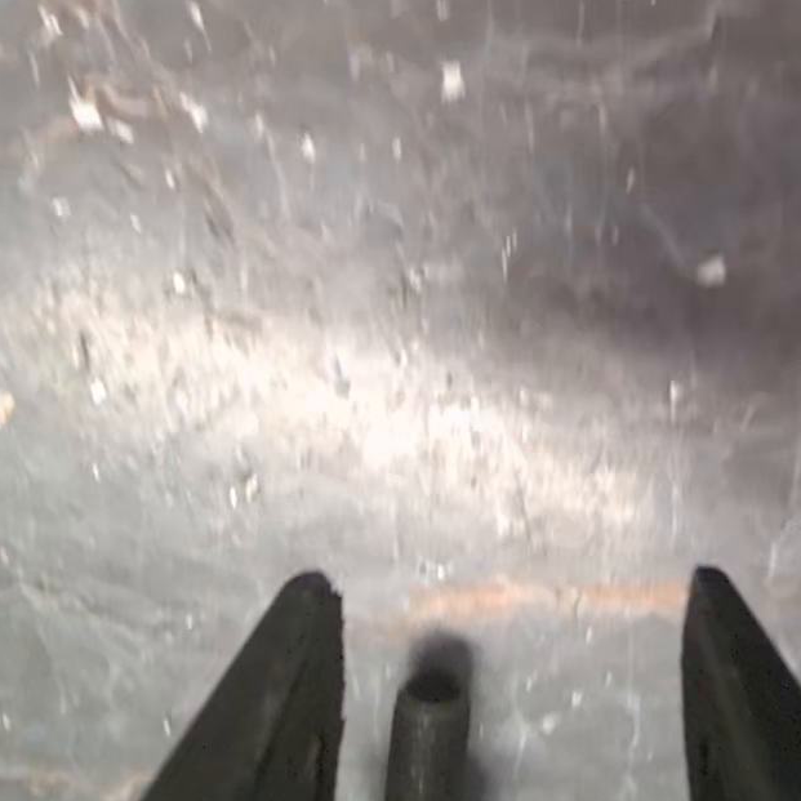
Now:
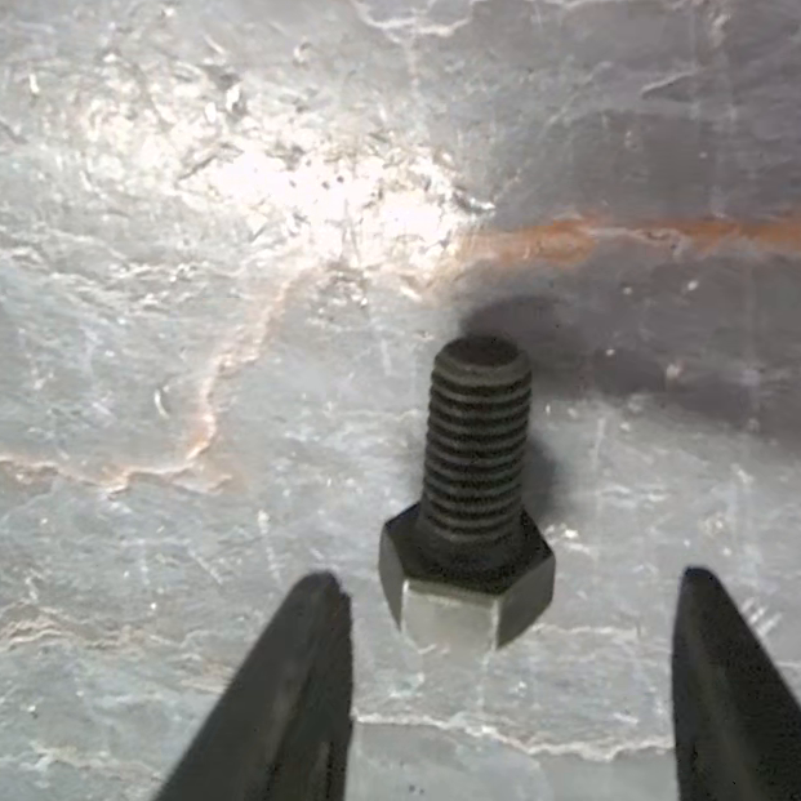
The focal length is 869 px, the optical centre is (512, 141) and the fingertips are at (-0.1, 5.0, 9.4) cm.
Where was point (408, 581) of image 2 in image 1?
out of view
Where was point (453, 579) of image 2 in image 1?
out of view
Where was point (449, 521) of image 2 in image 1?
out of view
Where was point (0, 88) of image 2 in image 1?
[68, 474]
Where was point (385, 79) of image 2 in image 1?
[365, 480]
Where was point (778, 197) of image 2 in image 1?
[648, 571]
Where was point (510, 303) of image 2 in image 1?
[453, 646]
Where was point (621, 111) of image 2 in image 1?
[537, 509]
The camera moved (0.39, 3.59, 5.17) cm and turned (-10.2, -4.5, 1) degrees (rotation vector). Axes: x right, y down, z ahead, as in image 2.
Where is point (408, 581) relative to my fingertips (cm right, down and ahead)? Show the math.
Same point in image 1: out of view, so can't triangulate
Estimated depth ≈ 11.1 cm
Right of the camera ≈ -1.3 cm
Down from the camera ≈ 5.3 cm
Offset = (right, down, depth) − fingertips = (-1.3, 5.3, 11.1) − (-0.1, 5.0, 9.4) = (-1.2, 0.3, 1.7) cm
Between the fingers? maybe
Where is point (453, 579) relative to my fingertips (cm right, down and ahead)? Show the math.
Same point in image 1: out of view, so can't triangulate
Estimated depth ≈ 11.2 cm
Right of the camera ≈ -0.8 cm
Down from the camera ≈ 5.3 cm
Offset = (right, down, depth) − fingertips = (-0.8, 5.3, 11.2) − (-0.1, 5.0, 9.4) = (-0.7, 0.3, 1.8) cm
Between the fingers? maybe
